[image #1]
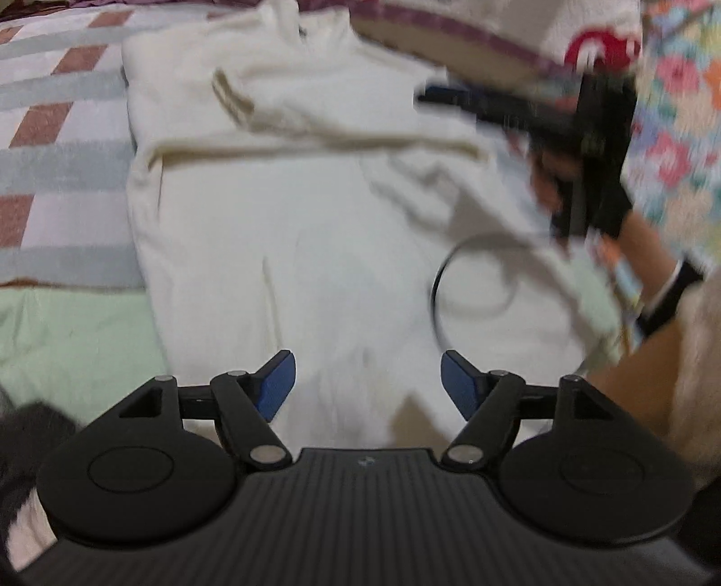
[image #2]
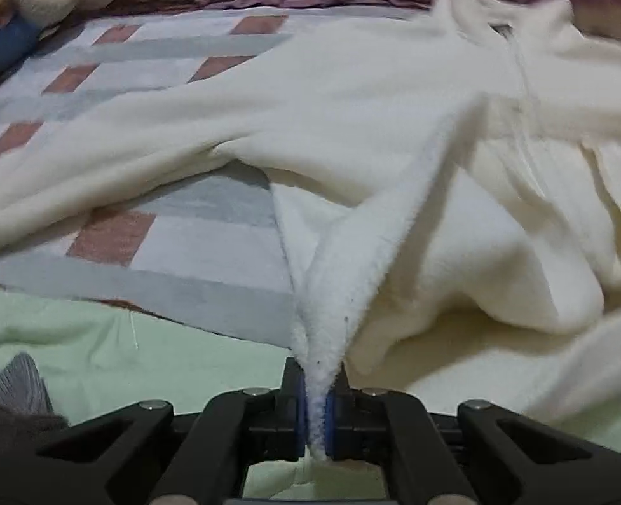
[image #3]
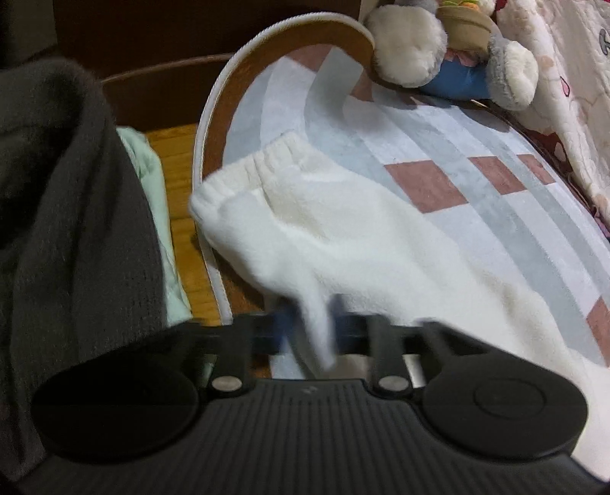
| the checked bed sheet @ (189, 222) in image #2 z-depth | 38.8 centimetres |
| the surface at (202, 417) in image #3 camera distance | 4.8 centimetres |
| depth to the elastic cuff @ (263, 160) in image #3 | 18.5 centimetres |
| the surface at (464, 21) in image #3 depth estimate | 30.7 centimetres |
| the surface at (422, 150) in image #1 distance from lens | 41.9 centimetres |
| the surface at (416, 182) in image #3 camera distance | 28.8 centimetres |
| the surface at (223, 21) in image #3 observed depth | 22.7 centimetres |
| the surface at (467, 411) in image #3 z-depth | 4.7 centimetres |
